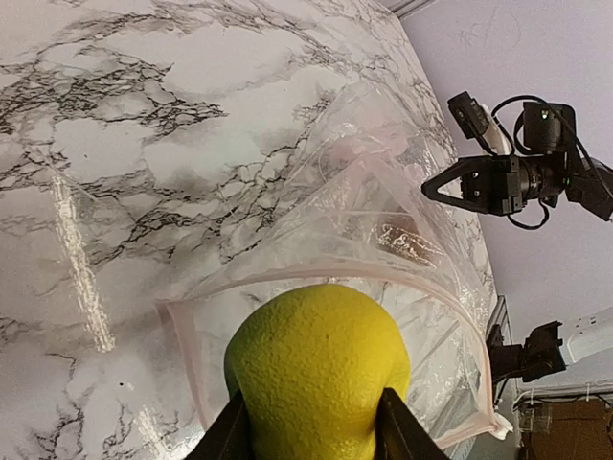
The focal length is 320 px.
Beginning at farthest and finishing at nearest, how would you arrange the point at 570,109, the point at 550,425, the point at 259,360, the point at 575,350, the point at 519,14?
the point at 550,425 → the point at 519,14 → the point at 575,350 → the point at 570,109 → the point at 259,360

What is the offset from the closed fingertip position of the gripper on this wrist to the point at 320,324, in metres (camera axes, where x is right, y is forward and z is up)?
(0.001, -0.006, 0.029)

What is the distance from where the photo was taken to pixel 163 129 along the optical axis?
18.7cm

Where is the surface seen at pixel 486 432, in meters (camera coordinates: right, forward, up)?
(0.322, 0.465, -0.364)

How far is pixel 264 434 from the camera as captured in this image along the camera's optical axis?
0.246ft

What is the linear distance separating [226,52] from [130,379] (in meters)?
0.252

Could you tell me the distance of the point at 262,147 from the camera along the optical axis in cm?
24.5

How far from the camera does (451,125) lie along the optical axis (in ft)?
2.078

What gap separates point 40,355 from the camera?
0.365ft

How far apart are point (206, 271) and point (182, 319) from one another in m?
0.033

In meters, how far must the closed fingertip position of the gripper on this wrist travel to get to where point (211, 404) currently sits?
0.109

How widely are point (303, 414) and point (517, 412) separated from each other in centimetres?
90.5

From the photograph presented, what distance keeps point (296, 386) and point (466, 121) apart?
0.359 meters

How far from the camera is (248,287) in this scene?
8.22 inches

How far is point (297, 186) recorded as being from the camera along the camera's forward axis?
262mm

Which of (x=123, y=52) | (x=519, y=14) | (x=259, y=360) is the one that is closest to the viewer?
(x=259, y=360)

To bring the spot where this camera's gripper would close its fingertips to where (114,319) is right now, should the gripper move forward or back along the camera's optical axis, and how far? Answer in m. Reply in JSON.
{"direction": "forward", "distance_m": 0.051}

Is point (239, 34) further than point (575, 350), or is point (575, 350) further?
point (575, 350)

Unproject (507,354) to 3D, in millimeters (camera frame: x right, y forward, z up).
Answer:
(342, 473, -207)

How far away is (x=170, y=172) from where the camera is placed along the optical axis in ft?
0.610

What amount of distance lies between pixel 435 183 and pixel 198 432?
323 mm

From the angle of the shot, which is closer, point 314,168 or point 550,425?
point 314,168

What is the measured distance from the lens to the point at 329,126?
0.314m

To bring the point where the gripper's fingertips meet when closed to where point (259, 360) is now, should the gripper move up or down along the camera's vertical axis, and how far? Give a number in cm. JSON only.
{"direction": "up", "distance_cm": 2.0}

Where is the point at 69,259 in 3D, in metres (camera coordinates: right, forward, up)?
(-0.125, 0.133, -0.012)

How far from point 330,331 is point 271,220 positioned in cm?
15.7

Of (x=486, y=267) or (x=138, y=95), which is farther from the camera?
(x=486, y=267)
